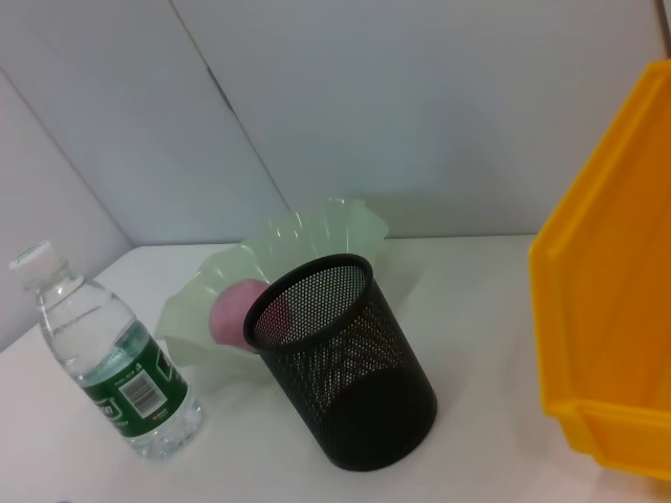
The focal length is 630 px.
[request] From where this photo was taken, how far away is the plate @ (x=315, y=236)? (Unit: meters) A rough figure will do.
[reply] 0.60 meters
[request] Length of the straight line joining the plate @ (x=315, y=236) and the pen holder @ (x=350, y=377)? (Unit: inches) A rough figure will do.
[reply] 11 inches
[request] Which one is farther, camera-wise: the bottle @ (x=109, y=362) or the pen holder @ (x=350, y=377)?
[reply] the bottle
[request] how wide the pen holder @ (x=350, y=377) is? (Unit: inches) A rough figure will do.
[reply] 3 inches
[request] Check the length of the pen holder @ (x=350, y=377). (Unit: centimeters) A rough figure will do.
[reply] 13 centimeters
